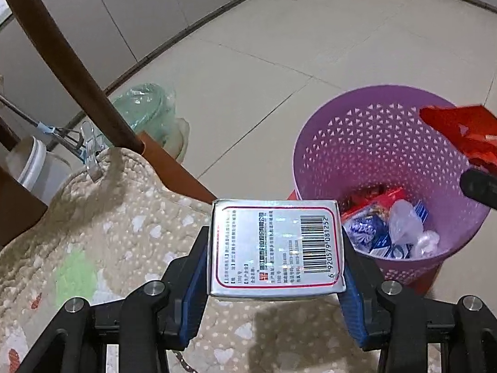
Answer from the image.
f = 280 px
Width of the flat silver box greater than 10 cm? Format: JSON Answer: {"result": false}
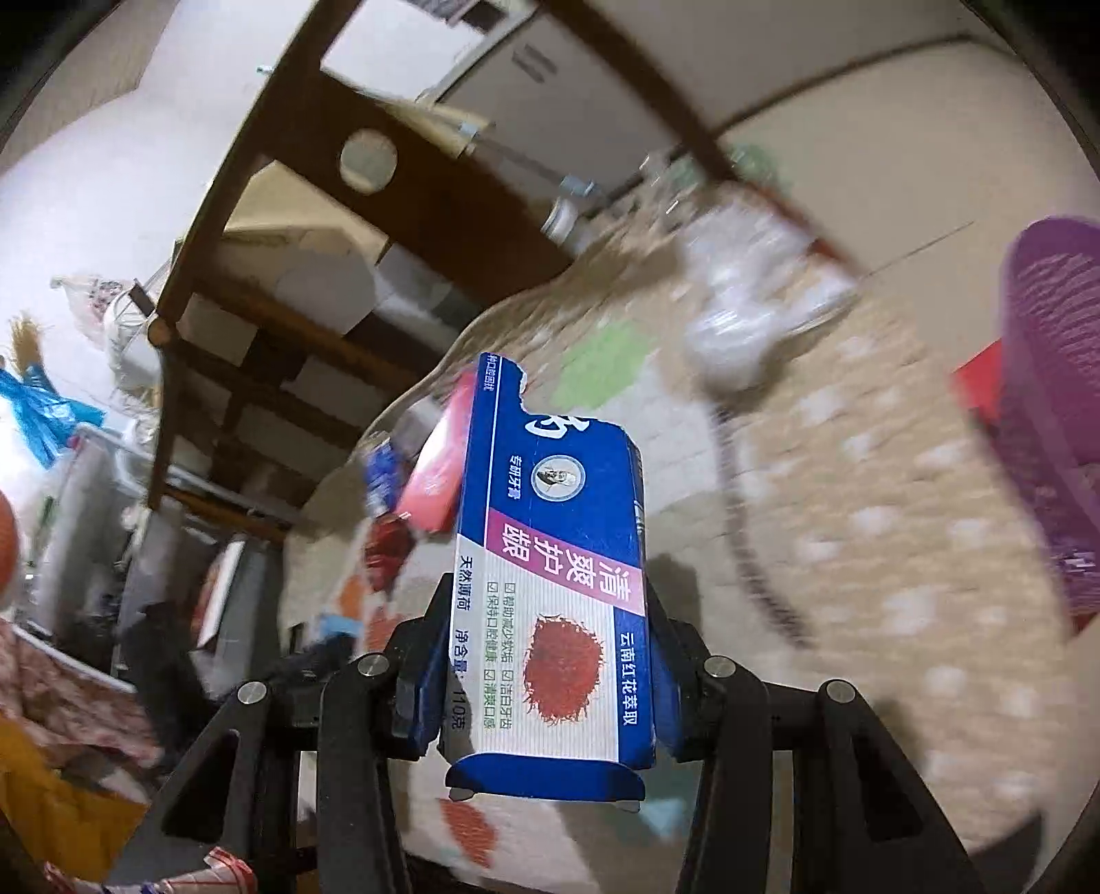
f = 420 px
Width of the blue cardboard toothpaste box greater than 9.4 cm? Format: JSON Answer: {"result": false}
